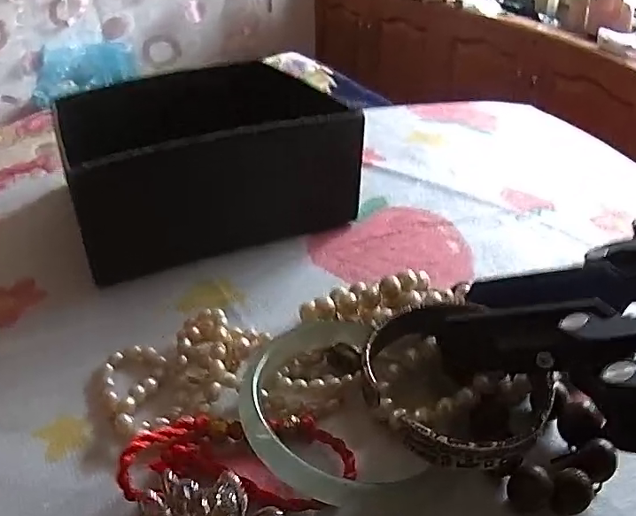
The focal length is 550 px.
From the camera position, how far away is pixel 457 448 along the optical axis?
0.14m

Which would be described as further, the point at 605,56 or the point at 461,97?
the point at 461,97

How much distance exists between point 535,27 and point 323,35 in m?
1.07

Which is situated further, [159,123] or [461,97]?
[461,97]

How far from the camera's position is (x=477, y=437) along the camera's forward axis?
0.15 m

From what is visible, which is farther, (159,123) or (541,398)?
(159,123)

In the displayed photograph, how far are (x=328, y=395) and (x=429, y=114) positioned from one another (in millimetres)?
310

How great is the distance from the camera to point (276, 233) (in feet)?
0.81

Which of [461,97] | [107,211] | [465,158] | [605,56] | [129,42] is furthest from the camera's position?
[129,42]

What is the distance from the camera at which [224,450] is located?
5.94 inches

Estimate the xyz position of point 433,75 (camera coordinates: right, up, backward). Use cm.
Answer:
(39.1, 63.6, -176.4)

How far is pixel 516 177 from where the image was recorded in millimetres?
333

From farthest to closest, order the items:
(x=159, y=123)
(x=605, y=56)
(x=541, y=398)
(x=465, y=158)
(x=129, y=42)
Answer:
1. (x=129, y=42)
2. (x=605, y=56)
3. (x=465, y=158)
4. (x=159, y=123)
5. (x=541, y=398)

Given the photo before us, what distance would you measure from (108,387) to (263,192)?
105 millimetres

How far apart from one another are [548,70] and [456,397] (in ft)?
4.79

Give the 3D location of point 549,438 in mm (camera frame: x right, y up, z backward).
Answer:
(76, -54, -159)

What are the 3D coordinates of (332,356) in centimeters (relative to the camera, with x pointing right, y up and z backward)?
(0.5, -3.2, -17.8)

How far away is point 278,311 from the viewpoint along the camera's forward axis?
0.684 ft

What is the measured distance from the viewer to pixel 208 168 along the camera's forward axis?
21.4 cm

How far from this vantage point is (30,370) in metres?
0.18

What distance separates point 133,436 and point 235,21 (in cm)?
216.5

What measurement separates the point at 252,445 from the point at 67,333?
100 millimetres

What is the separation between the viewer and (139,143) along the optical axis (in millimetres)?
304
